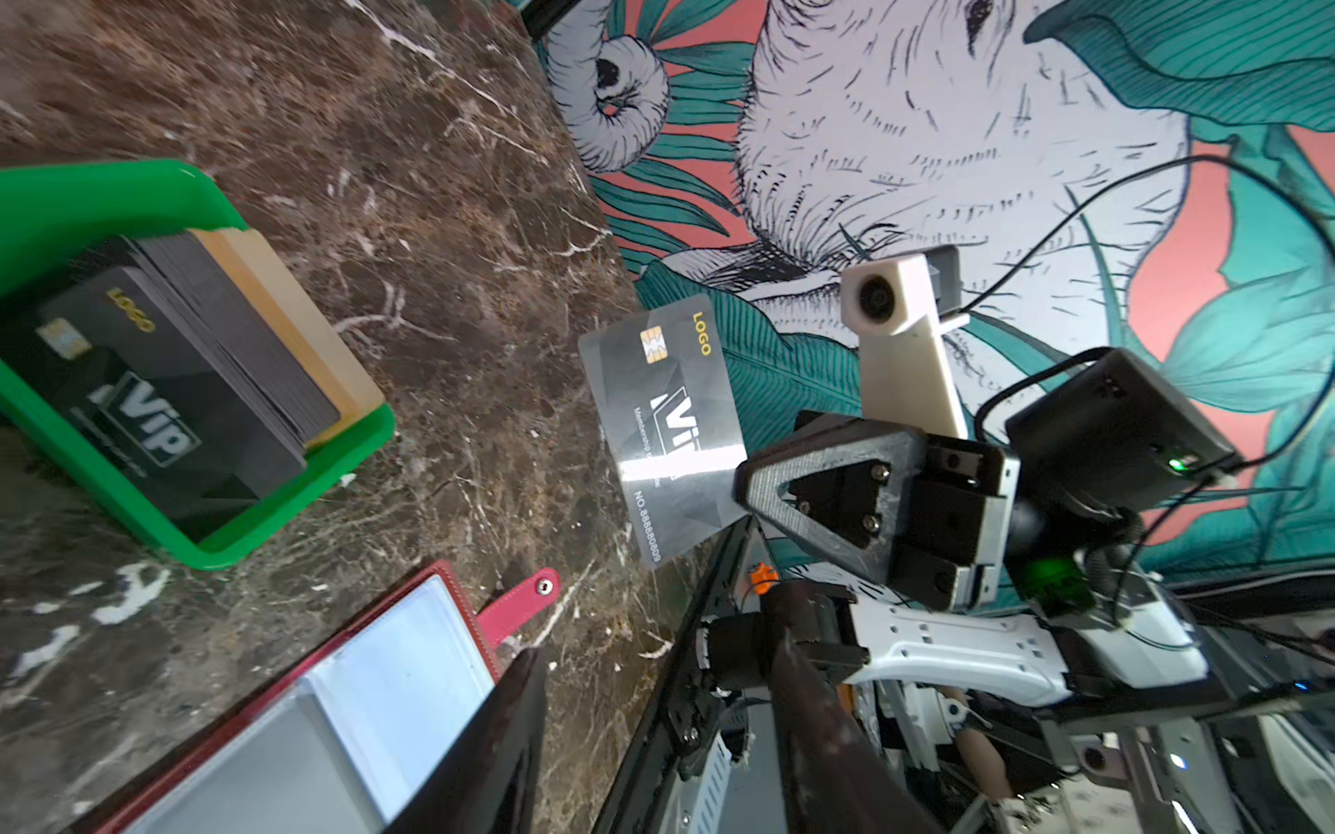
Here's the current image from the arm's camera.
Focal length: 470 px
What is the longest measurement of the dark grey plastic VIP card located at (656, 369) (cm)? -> 8.4 cm.
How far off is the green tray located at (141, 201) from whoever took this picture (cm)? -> 17.9 cm.
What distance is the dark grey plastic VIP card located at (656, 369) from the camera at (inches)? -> 6.6 in.
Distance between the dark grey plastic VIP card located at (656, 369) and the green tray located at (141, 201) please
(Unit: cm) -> 20.7 cm.
